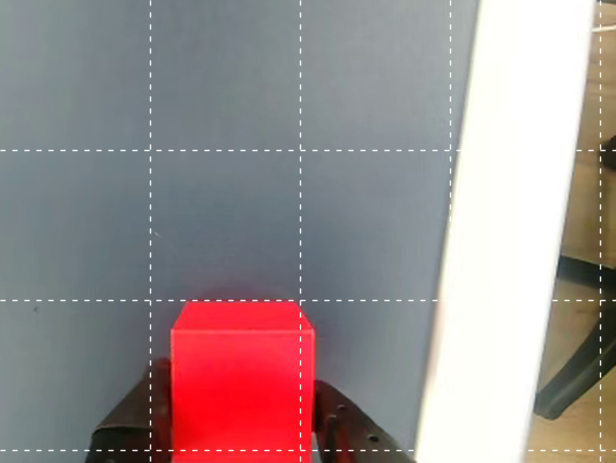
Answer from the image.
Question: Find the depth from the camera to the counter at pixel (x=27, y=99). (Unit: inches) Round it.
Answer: 6

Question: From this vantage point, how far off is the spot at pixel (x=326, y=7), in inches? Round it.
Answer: 6

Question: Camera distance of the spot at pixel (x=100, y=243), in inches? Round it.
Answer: 6

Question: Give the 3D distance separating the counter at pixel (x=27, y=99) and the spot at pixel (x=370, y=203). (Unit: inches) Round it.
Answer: 5

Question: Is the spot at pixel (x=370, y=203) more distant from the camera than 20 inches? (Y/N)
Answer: N

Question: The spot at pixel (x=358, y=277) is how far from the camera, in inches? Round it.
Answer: 7

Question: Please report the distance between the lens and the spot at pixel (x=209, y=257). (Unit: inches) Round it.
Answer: 6

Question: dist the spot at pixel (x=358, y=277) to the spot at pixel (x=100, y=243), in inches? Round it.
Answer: 4

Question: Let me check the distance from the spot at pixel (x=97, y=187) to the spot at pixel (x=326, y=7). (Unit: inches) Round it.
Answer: 4

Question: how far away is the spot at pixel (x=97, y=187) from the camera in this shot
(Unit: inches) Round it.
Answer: 6

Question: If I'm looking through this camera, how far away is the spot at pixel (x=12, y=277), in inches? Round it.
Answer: 5

